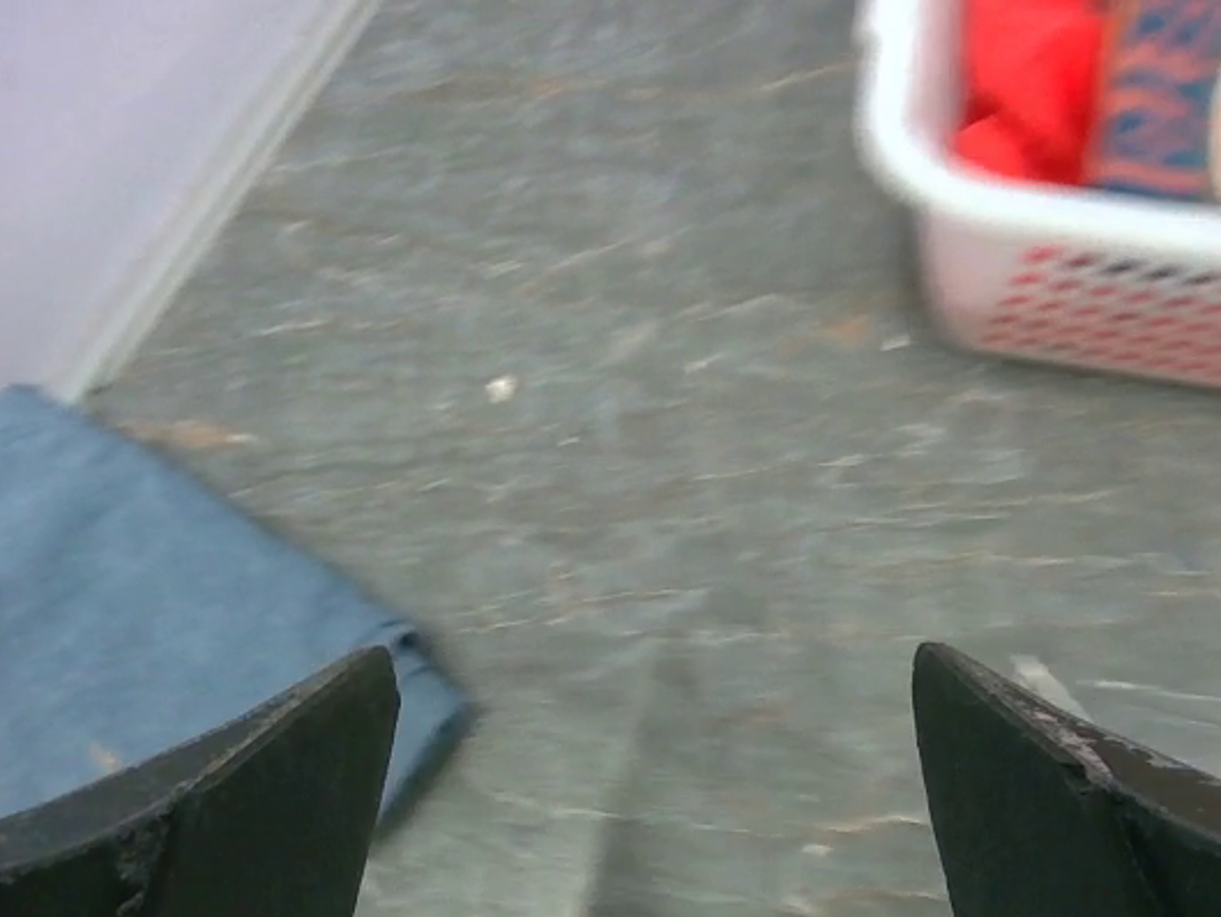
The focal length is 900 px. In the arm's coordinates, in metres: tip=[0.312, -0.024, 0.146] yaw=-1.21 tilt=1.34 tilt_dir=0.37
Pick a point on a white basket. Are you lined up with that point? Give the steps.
White basket: at (1182, 293)
Going straight down, the gripper lands at: (675, 811)
Gap right in the picture ≈ 0.140 m
Gap up in the picture ≈ 0.119 m
Picture right, in the arm's axes = (cos(yaw), sin(yaw)) = (cos(-1.21), sin(-1.21)) = (0.353, -0.936)
Picture up, in the arm's axes = (-sin(yaw), cos(yaw)) = (0.936, 0.353)
Move = gap right × picture right + gap up × picture up = 0.140 × (0.353, -0.936) + 0.119 × (0.936, 0.353) = (0.161, -0.089) m
Goal = tip + move = (0.312, -0.024) + (0.161, -0.089) = (0.473, -0.113) m
Distance to move = √(0.161² + (-0.089)²) = 0.184 m
Lined up (within 0.02 m)? 0.184 ≥ 0.02, so no
